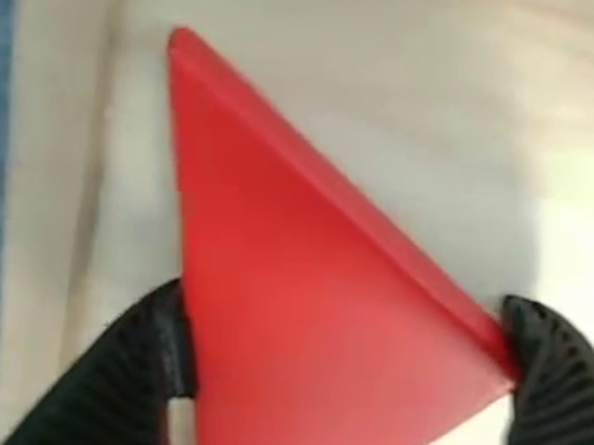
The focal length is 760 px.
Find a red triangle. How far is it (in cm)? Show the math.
Position in the image: (346, 354)
Edges: (186, 300), (448, 279)
Size in the image = √((448 - 186)² + (300 - 279)²) = 263 px
Actual size ≈ 3.6 cm
Distance from the camera = focal length × actual size / size in the image = 760 × 3.6 / 263 = 10.4 cm
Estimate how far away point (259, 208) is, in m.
0.098
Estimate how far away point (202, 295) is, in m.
0.104
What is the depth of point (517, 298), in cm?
11.3
